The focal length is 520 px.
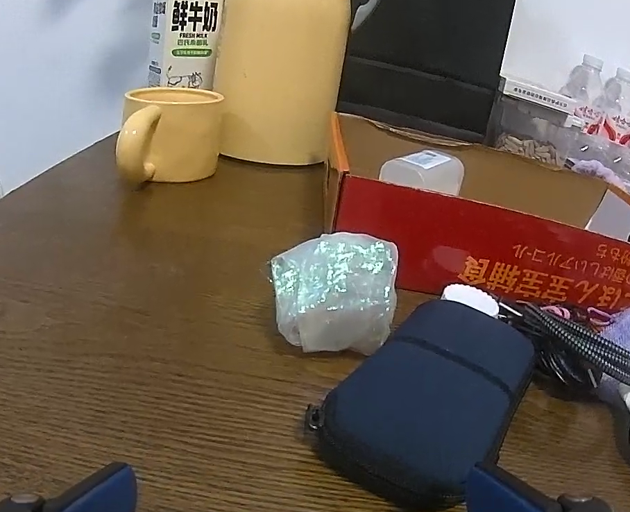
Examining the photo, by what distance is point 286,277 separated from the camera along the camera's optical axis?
9.58 inches

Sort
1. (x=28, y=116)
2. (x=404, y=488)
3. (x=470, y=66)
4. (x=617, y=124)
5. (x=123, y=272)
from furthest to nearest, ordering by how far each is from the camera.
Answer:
(x=28, y=116) → (x=617, y=124) → (x=470, y=66) → (x=123, y=272) → (x=404, y=488)

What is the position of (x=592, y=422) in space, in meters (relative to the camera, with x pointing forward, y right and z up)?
(0.245, 0.154, -0.085)

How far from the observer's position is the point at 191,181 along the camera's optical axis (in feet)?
1.554

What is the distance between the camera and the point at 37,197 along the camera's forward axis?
0.400m

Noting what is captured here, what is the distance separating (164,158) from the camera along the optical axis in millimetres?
451

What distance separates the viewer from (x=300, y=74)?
0.520 meters

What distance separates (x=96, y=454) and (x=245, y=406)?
0.070m

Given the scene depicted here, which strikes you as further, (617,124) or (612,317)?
(617,124)

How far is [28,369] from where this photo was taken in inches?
8.43

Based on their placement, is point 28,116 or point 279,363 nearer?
point 279,363

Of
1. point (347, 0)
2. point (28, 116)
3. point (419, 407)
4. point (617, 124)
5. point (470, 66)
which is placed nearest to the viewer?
point (419, 407)

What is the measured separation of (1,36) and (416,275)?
858 mm

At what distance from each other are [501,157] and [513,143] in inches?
5.84

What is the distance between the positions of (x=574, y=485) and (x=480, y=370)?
7.2cm

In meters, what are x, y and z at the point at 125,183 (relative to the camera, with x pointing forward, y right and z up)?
(0.448, -0.170, 0.070)

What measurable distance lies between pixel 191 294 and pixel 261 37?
322 mm

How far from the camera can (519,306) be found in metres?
0.290

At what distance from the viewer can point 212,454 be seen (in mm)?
191

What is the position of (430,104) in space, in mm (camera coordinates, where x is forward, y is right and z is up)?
(652, 150, 202)

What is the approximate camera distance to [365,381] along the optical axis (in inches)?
8.14

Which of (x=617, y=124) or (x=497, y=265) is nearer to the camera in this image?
(x=497, y=265)

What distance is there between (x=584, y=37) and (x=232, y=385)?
0.764 m
